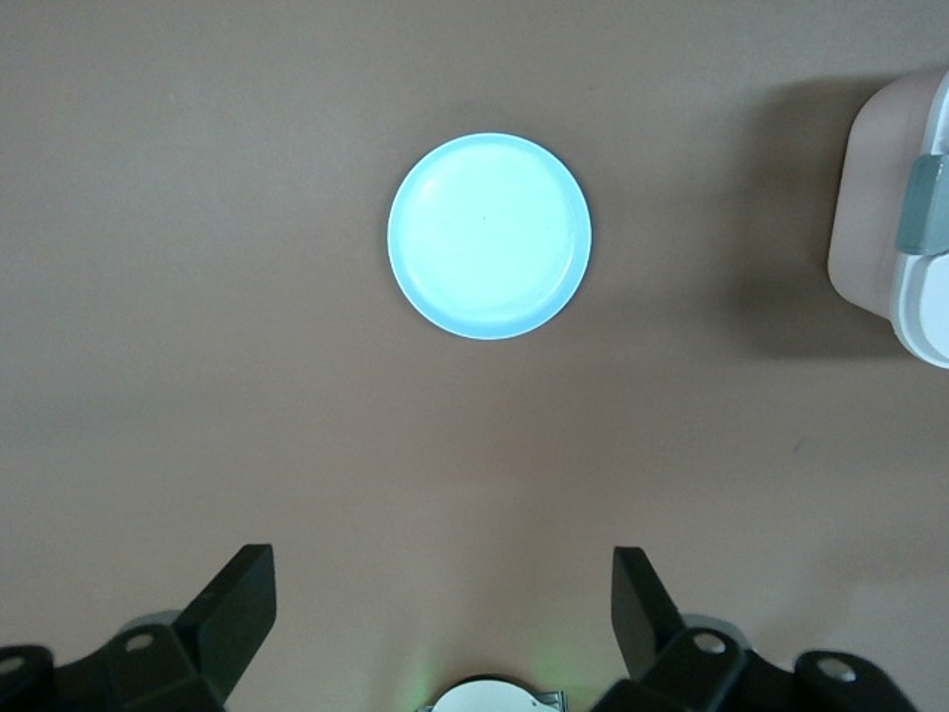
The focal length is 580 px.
Moving straight along its axis, the tool tip reaches the level of the light blue plate at pixel column 490, row 218 after 0.382m.
Pointing the fingers straight at the light blue plate at pixel column 490, row 218 calls for a shift of 0.020m right and 0.162m up.
